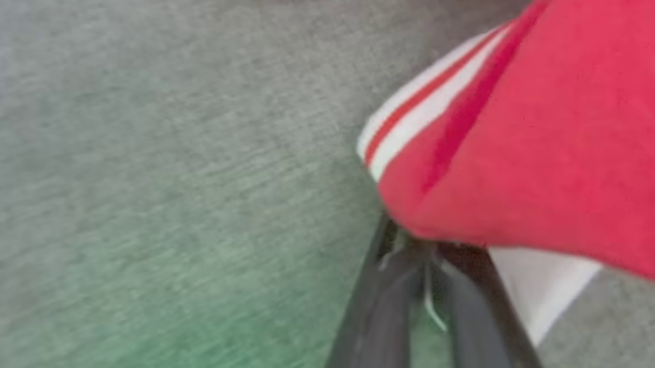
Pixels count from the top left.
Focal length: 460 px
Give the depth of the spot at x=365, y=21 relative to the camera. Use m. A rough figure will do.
Close to 0.11 metres.
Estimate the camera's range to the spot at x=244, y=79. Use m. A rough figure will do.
The camera is 0.11 metres from the spot at x=244, y=79.
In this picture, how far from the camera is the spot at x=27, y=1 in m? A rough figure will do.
Roughly 0.11 metres from the viewpoint.
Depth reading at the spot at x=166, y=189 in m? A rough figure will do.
I'd estimate 0.11 metres.
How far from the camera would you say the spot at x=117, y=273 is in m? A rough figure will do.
It's about 0.11 metres away.
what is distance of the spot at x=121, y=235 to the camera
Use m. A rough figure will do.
The depth is 0.11 metres.
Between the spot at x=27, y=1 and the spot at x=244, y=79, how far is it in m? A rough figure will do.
My estimate is 0.05 metres.
